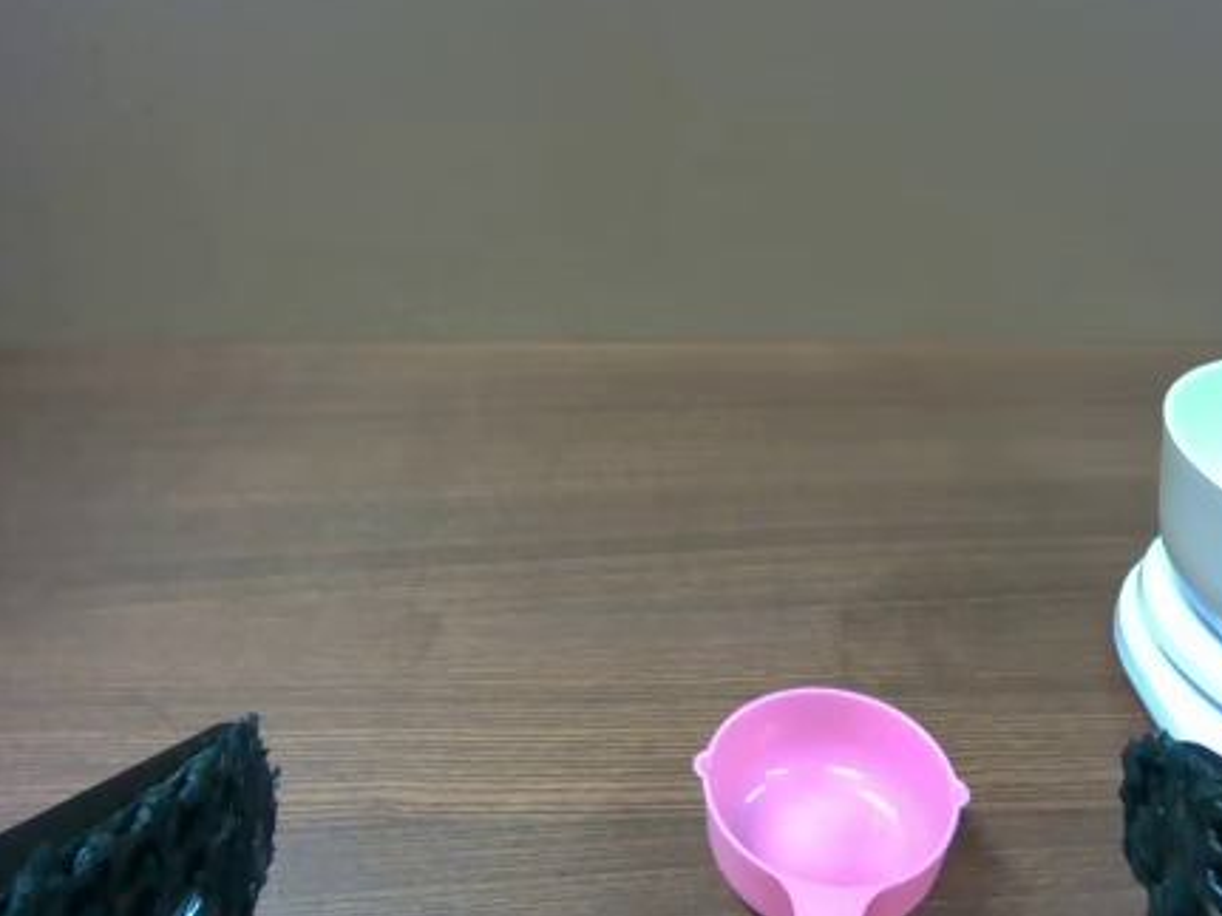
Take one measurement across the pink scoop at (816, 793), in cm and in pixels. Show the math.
Physical span ~ 7.4 cm
Endpoints: (746, 707), (911, 909)
Apparent span = sqrt((911 - 746)**2 + (909 - 707)**2) = 261 px
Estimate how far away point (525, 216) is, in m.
0.570
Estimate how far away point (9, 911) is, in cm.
6.2
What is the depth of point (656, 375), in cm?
56.3
